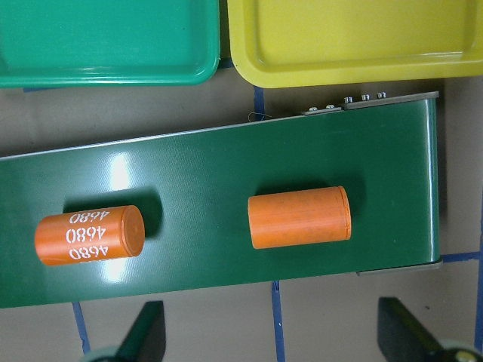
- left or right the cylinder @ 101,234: Left.
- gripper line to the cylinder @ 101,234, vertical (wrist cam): 1 millimeter up.
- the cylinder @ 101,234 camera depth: 296 millimeters.
